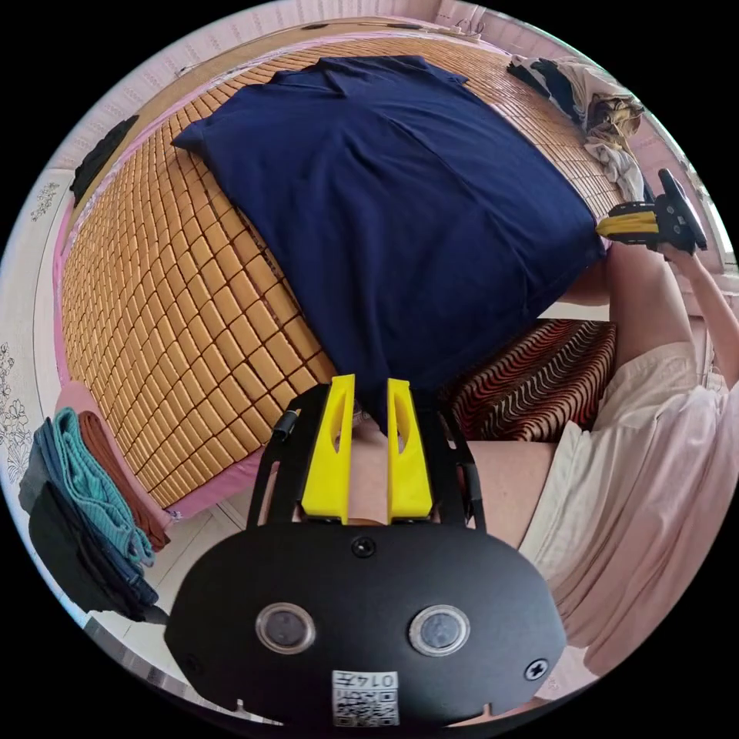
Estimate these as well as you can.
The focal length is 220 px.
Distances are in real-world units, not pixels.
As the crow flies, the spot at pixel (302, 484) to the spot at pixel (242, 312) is 15.6 centimetres.
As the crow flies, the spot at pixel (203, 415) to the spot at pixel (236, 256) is 15.2 centimetres.
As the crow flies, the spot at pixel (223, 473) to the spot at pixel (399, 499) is 22.1 centimetres.
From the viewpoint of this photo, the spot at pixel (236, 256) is 15.2 centimetres away.
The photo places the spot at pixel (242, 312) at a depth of 16.0 centimetres.
